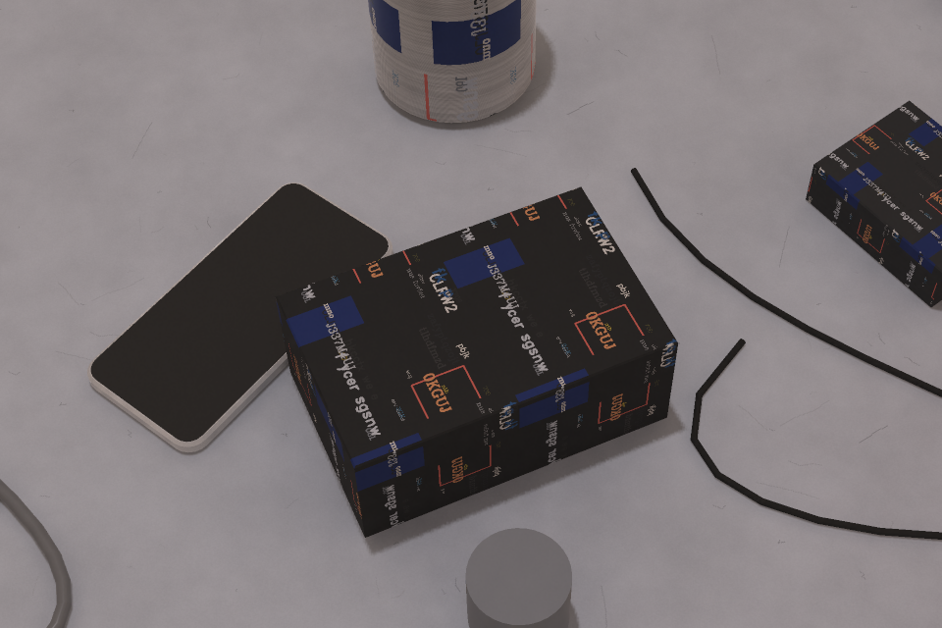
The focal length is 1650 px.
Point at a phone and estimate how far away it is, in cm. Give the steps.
Location: (229, 318)
Opposite edges: (135, 417), (343, 209)
Size in the image = √((343 - 135)² + (417 - 209)²) = 294 px
Actual size ≈ 15.4 cm
Depth = focal length × actual size / size in the image = 1650 × 15.4 / 294 = 86.4 cm
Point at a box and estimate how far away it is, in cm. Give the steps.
Location: (477, 358)
Opposite edges: (312, 420), (643, 288)
Size in the image = √((643 - 312)² + (420 - 288)²) = 356 px
Actual size ≈ 16.2 cm
Depth = focal length × actual size / size in the image = 1650 × 16.2 / 356 = 75.1 cm
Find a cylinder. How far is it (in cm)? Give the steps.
Location: (518, 582)
Opposite edges: (465, 577), (571, 577)
Size in the image = 571 - 465 = 106 px
Actual size ≈ 4.5 cm
Depth = focal length × actual size / size in the image = 1650 × 4.5 / 106 = 70.0 cm
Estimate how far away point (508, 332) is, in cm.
73.5
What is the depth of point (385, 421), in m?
0.710
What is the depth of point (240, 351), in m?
0.800
